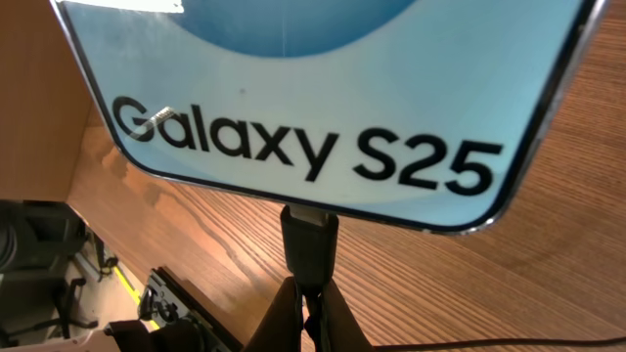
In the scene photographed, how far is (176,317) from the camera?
1.601 ft

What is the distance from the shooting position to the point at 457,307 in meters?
0.315

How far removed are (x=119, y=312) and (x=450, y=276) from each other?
2.658 m

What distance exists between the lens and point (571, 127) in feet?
0.913

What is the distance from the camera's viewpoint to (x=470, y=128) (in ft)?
0.137

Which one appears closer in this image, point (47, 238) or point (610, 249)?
point (610, 249)

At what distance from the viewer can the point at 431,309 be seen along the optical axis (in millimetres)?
328

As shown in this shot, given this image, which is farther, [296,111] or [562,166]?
[562,166]

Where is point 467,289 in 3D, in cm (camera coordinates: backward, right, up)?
(-31.2, 15.5, -11.4)

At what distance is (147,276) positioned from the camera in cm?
58.5

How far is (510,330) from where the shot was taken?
291 mm

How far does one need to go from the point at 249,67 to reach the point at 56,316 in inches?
138.27

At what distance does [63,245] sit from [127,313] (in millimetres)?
664

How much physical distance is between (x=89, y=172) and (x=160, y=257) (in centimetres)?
34.0

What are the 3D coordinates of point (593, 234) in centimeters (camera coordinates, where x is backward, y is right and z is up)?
(-26.6, 24.0, -5.0)

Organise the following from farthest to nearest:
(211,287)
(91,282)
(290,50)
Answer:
(91,282), (211,287), (290,50)

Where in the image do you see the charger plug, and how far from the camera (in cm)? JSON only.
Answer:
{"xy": [308, 243], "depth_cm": 8.2}

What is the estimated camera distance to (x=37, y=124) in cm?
71.3
